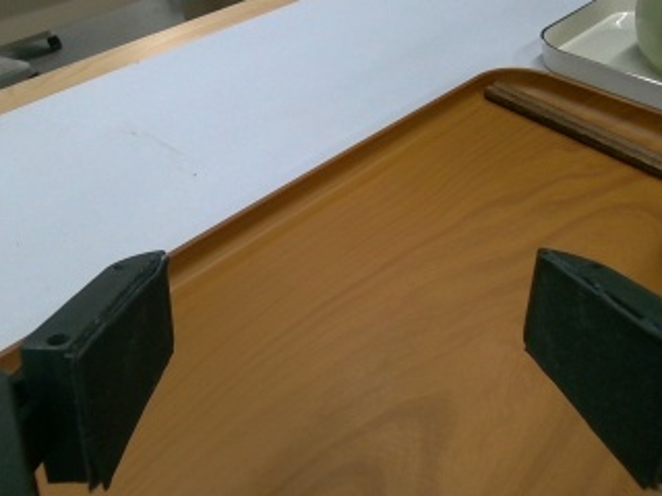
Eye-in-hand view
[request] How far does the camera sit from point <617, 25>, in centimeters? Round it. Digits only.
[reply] 37
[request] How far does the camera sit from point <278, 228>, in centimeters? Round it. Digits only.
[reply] 23
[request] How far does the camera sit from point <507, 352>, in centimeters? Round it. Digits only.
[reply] 18
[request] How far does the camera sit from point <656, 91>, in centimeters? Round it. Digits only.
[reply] 29
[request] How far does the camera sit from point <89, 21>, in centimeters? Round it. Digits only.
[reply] 193
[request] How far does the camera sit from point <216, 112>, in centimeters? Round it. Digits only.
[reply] 31
